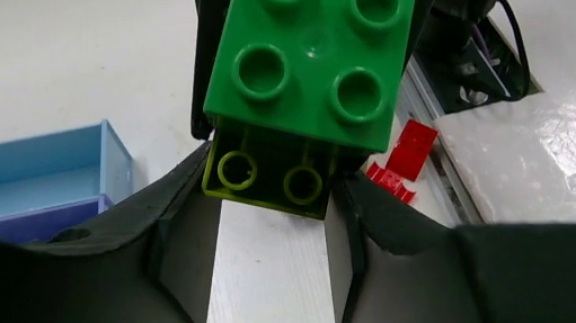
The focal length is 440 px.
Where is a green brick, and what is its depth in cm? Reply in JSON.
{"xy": [310, 57], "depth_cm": 8.4}
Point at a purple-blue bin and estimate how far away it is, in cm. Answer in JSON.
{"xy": [17, 193], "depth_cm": 43.0}
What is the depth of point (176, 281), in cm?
8.9
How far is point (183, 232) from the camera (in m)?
0.094
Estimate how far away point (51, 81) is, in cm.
51.6
